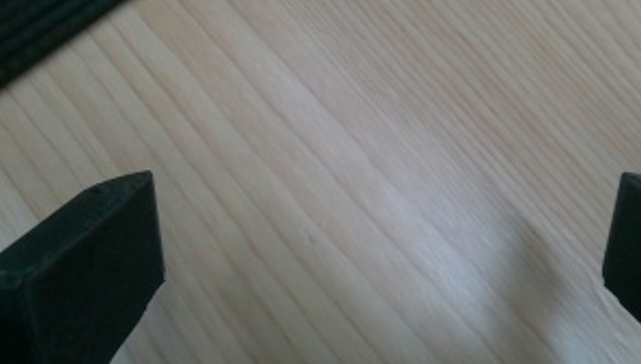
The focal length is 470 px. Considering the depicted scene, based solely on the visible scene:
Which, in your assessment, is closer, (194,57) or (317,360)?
(317,360)

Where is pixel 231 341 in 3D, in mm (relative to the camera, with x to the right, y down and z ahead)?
(-20, 36, 110)

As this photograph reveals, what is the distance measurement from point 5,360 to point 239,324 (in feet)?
0.19

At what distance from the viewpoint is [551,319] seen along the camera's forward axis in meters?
0.11

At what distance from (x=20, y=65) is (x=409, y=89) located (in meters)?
0.11

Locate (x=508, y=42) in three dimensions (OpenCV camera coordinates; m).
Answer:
(0.054, -0.040, 0.129)

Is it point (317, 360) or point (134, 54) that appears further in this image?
point (134, 54)

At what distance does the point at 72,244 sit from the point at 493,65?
4.39 inches

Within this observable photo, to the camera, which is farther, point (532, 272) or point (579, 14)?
point (579, 14)

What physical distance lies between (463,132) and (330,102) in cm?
3.6

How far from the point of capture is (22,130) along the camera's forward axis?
0.13 m

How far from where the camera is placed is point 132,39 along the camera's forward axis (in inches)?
5.25

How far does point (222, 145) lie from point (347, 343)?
5.8 centimetres

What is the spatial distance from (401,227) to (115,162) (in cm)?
7.5

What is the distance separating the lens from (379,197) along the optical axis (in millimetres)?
118

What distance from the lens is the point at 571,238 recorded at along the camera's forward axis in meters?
0.11

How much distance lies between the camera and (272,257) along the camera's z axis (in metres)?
0.12

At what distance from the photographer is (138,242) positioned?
7.7cm

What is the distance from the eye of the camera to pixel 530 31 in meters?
0.13

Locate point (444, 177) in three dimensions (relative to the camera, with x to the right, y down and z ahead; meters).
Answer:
(0.032, -0.001, 0.119)

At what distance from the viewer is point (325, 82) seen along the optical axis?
12.8 centimetres
